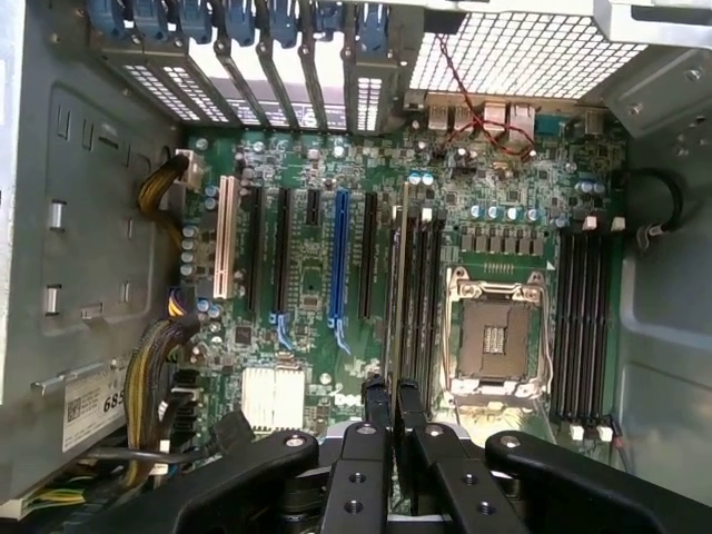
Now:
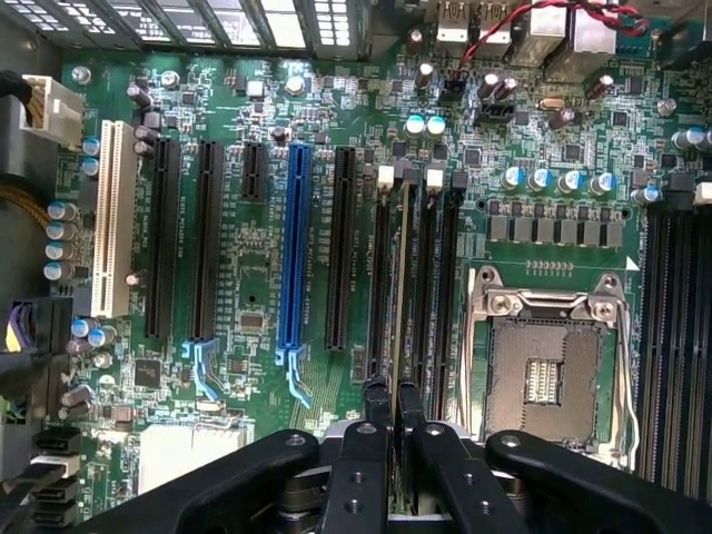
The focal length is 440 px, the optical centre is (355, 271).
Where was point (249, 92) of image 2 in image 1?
[309, 156]
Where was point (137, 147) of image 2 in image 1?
[241, 192]
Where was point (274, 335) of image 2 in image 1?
[325, 310]
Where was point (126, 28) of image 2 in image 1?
[234, 115]
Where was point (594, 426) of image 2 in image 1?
[526, 367]
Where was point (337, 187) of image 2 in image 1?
[366, 218]
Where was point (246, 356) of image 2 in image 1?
[307, 324]
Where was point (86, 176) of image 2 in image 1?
[206, 209]
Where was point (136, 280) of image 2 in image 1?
[240, 275]
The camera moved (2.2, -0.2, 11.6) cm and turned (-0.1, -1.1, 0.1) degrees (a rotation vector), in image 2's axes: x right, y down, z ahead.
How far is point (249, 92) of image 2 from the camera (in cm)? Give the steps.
Same point in image 1: (309, 156)
Lens distortion: small
Corrected for the turn = (309, 156) rotated by (0.1, 1.1, -0.1) degrees = (317, 155)
Parallax in x = 317 - 249 = 68 px
Pixels from centre = 317 - 355 = -38 px
Depth = (focal length × move right - pixels from centre × move ahead) / parallax = (440 × 2.2 - (-38) × 11.6) / 68 = (968 - (-440.8)) / 68 = 1408.8 / 68 = 20.7 cm
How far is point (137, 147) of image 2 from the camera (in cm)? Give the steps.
Same point in image 1: (241, 192)
Lens distortion: small
Corrected for the turn = (241, 192) rotated by (0.1, 1.1, -0.1) degrees = (250, 192)
Parallax in x = 250 - 137 = 113 px
Pixels from centre = 250 - 355 = -105 px
Depth = (focal length × move right - pixels from centre × move ahead) / parallax = (440 × 2.2 - (-105) × 11.6) / 113 = (968 - (-1218)) / 113 = 2186 / 113 = 19.3 cm
